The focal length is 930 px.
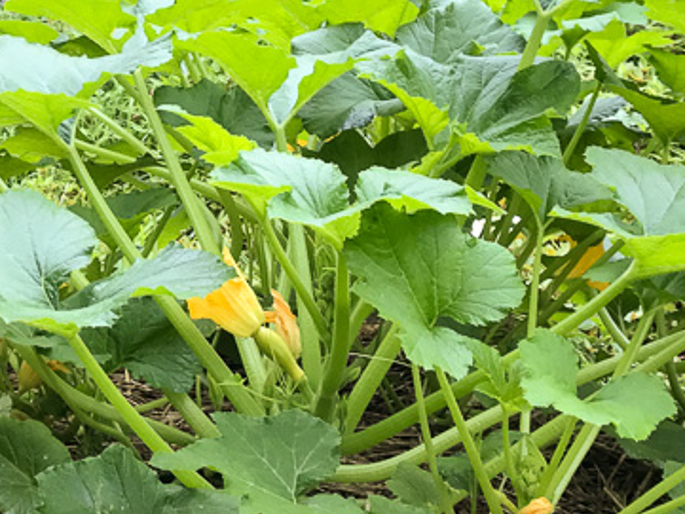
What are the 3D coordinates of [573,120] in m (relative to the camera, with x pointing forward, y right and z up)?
(1.37, 0.34, 0.20)

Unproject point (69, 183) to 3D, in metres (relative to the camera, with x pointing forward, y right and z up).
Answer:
(2.73, -0.81, 0.22)

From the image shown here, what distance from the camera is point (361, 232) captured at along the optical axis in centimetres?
82

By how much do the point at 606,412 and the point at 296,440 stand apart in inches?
11.5

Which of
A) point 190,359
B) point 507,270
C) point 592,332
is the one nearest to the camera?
point 507,270

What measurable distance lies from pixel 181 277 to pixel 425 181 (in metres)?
0.23

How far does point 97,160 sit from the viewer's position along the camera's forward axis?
5.19ft

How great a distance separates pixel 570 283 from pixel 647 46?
40 centimetres

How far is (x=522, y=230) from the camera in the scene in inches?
58.7

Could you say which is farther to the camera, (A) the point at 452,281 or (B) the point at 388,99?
(B) the point at 388,99

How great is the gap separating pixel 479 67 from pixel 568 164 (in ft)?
0.98

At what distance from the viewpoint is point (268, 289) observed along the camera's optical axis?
4.41ft

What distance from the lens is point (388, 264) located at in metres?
0.82

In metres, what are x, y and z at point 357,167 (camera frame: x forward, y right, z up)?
(1.20, 0.02, 0.11)

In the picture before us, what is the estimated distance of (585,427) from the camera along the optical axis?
0.93 m

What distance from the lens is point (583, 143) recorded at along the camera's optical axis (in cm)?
128

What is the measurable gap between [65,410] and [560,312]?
2.53 ft

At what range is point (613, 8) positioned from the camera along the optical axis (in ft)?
3.84

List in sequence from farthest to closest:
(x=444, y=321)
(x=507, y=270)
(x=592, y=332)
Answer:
1. (x=592, y=332)
2. (x=444, y=321)
3. (x=507, y=270)

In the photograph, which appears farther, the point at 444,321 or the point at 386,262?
the point at 444,321

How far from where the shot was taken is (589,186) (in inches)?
40.1

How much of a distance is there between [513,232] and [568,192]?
356 millimetres

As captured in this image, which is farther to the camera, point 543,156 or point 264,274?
point 264,274
